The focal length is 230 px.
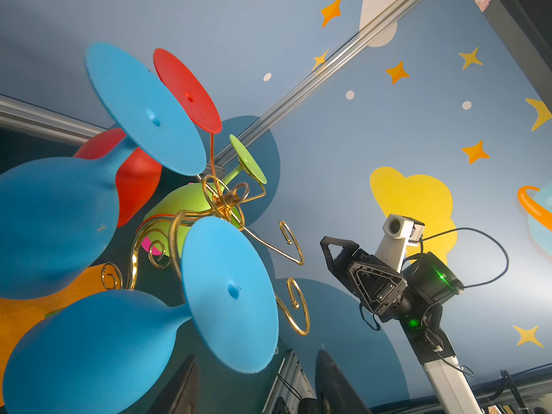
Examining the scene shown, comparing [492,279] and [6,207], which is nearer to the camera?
[6,207]

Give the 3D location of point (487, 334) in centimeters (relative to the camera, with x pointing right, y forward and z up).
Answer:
(60.7, 69.8, -34.6)

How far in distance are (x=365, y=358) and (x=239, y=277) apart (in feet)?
2.836

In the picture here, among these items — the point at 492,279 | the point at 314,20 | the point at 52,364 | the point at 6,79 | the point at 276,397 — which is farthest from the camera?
the point at 492,279

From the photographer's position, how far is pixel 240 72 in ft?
1.922

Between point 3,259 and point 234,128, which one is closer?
point 3,259

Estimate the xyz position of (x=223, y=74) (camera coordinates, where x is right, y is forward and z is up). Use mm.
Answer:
(-127, 558, 287)

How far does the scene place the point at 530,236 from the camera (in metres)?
0.672

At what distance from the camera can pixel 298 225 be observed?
83.7 cm

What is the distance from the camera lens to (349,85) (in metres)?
0.777

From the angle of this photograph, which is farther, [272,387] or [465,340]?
[465,340]

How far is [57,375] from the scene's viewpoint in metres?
0.111

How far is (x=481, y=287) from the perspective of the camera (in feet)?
2.298

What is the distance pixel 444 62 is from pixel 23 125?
96.2 centimetres

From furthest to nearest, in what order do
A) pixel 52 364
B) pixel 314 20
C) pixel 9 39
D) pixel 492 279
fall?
pixel 492 279
pixel 314 20
pixel 9 39
pixel 52 364

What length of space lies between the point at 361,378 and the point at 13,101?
109.0 cm

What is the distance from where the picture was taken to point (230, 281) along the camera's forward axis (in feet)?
0.371

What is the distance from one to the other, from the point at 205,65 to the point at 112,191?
44.5 cm

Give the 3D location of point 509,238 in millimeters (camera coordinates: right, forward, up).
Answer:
(629, 682, -82)

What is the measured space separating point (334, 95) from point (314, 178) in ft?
0.819

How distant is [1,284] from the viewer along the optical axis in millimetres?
136

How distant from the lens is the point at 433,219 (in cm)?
72.8

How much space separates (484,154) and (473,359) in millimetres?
555
